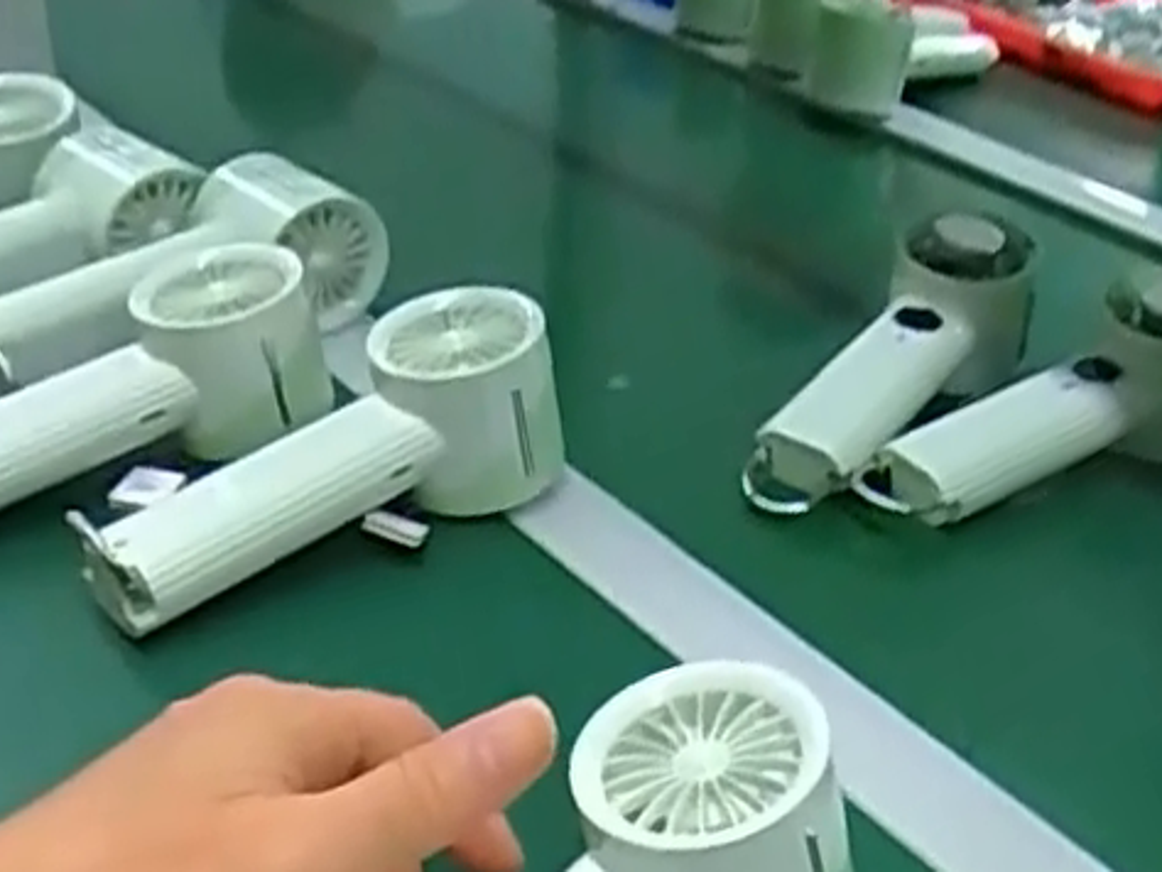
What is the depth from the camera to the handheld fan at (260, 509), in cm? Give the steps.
Edges: (64, 519), (552, 350)
True size parallel to the image plane: about 18.0 cm
Apparent size = sqrt((552 - 64)^2 + (519 - 350)^2) = 516 px
Focal length: about 1530 px
Depth = focal length * true size / apparent size = 1530 * 18.0 / 516 = 53.4 cm
